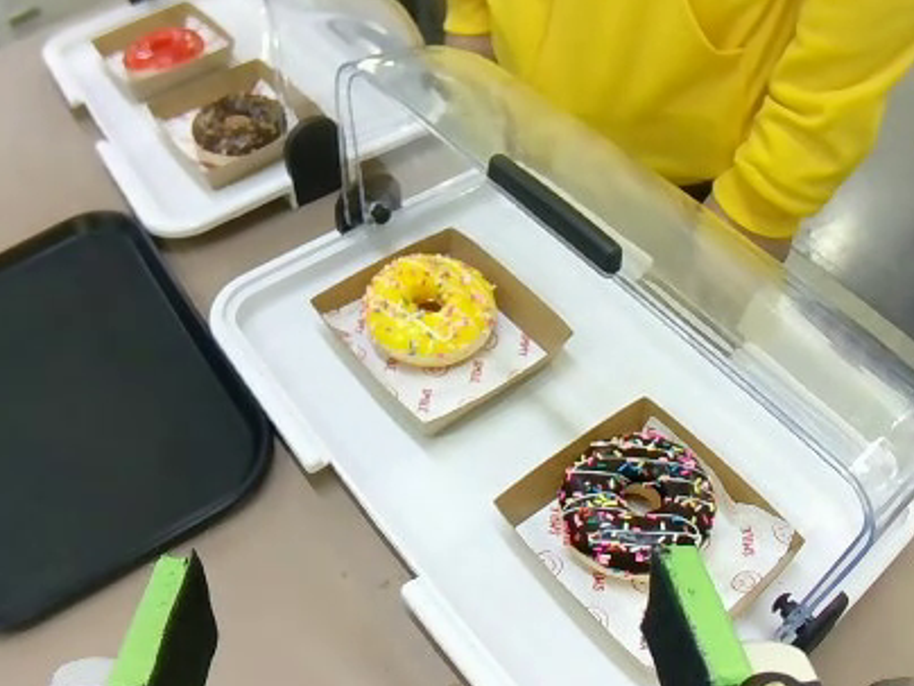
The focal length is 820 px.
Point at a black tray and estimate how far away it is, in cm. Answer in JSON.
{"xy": [75, 424], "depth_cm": 57.3}
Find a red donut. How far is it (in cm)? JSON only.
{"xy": [170, 46], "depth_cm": 87.9}
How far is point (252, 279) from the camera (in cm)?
63.5
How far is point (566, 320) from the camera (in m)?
0.608
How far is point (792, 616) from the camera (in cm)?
36.9
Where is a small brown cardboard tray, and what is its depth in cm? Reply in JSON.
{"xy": [437, 397], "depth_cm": 55.6}
